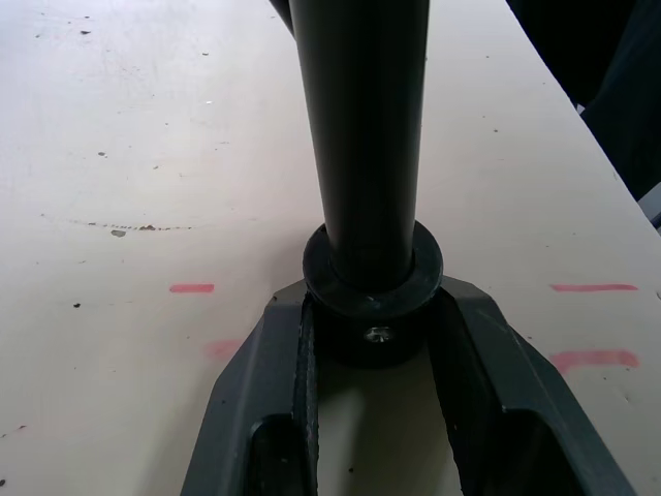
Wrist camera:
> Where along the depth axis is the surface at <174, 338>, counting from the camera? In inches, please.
3.7 in
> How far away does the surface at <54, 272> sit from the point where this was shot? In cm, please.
10.4 cm
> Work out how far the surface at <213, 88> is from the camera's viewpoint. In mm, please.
155 mm
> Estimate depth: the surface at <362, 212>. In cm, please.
6.5 cm
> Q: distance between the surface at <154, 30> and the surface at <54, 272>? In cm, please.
12.5 cm
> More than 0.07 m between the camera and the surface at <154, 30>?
yes
